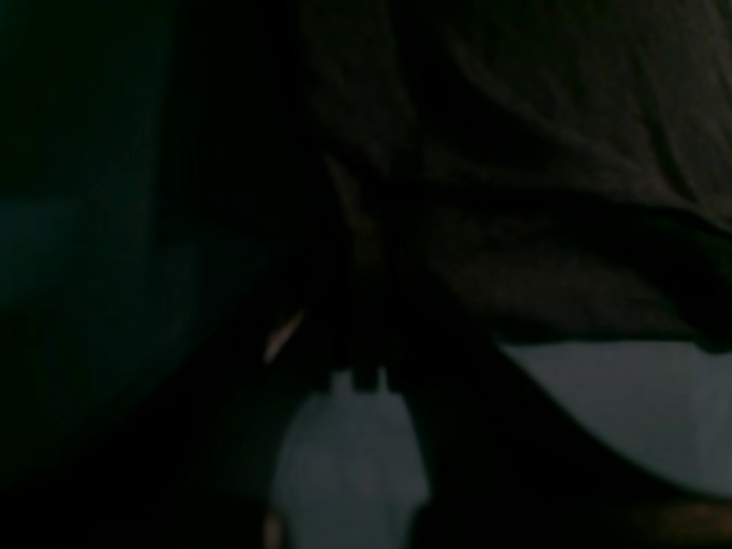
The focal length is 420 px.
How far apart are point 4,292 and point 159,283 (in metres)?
0.029

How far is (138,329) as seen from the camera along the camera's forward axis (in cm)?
9.6

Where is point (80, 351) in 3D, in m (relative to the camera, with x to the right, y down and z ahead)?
(-0.063, 0.017, 0.090)

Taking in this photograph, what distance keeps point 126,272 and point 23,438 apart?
0.040m

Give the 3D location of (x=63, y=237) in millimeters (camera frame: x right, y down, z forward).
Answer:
(-65, -8, 88)

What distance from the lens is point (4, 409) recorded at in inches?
3.28

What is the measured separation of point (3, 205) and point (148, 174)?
28mm

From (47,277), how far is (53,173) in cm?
2.2

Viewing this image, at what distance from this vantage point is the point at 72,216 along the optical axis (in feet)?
0.292

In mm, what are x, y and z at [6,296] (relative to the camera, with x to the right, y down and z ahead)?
(-74, 5, 83)

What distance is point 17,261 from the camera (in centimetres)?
8.4

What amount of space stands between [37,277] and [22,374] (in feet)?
0.068

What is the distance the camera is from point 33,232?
86mm

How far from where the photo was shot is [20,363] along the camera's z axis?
85mm

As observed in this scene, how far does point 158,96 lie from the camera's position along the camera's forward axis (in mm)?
98

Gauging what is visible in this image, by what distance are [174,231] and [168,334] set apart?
0.082 ft

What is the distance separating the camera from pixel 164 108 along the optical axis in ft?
0.325

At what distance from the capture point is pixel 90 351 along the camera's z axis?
9.1 cm
